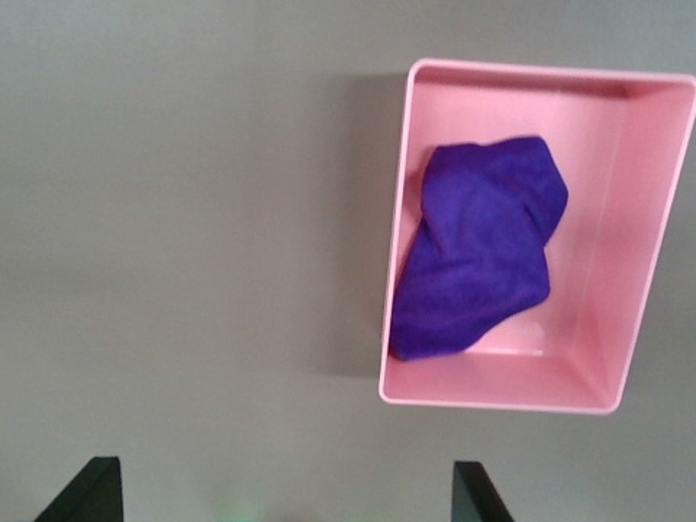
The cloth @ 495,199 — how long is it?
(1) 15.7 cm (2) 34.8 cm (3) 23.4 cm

3

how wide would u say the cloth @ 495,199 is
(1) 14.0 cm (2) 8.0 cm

1

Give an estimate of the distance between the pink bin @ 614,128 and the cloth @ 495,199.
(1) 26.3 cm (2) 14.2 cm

2

